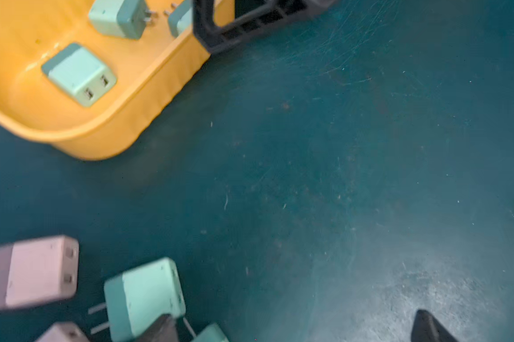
Question: Report fingertip-to-loose green plugs at 143,299 range.
Options: 0.6 in | 1.3 in | 2.8 in | 6.1 in
Answer: 6.1 in

